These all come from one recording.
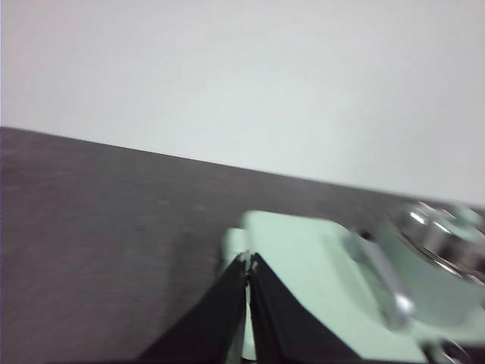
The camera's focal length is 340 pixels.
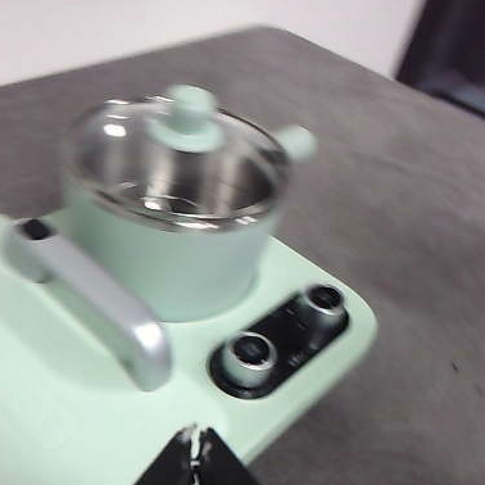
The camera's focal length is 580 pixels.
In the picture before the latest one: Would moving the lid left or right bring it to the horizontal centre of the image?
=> Left.
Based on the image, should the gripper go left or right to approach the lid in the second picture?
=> Left.
